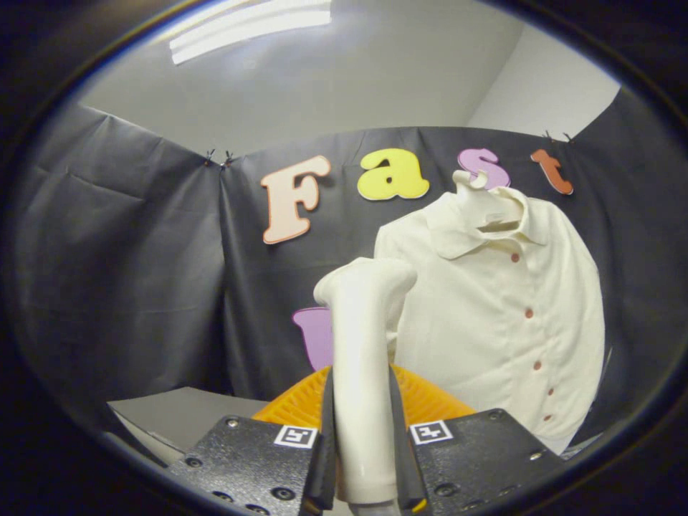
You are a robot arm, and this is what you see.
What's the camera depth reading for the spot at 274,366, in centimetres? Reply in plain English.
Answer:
The estimated depth of the spot at 274,366 from the camera is 62.5 cm.
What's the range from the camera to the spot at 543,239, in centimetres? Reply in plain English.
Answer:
The range from the camera to the spot at 543,239 is 28.7 cm.
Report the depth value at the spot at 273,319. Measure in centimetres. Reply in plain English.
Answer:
The spot at 273,319 has a depth from the camera of 66.6 cm.
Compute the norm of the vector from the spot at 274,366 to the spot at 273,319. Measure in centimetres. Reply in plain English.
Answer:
The spot at 273,319 lies at a distance from the spot at 274,366 of about 17.1 cm.
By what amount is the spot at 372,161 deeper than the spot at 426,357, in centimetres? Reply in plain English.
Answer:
Along the depth axis, the spot at 372,161 lies beyond the spot at 426,357 by 50.3 cm.
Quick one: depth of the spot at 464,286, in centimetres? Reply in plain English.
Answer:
In this image, the depth of the spot at 464,286 is roughly 28.2 cm.
